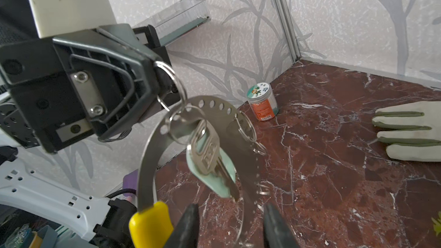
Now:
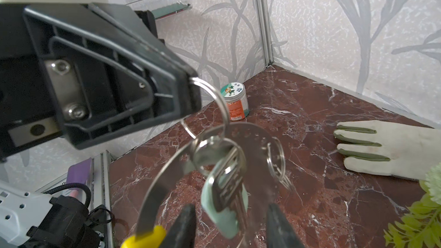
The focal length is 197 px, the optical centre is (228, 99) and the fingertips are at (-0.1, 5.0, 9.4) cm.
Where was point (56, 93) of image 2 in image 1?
[81, 97]
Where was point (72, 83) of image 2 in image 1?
[91, 88]
